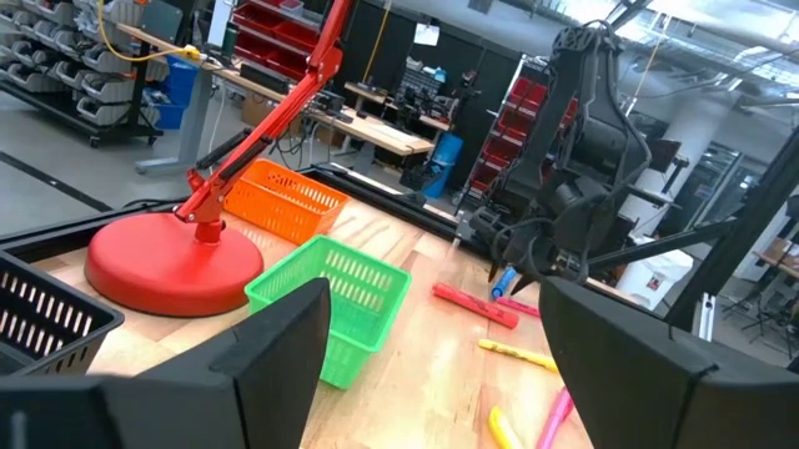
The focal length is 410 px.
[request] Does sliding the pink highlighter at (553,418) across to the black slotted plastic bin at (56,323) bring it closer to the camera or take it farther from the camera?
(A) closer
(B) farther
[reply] A
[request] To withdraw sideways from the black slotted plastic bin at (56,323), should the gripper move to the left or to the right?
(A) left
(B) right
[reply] B
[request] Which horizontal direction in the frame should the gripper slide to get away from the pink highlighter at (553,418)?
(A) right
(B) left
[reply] B
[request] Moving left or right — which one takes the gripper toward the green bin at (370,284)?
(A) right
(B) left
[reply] B
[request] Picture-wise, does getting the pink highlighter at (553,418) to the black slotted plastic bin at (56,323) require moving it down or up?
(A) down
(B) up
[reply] B
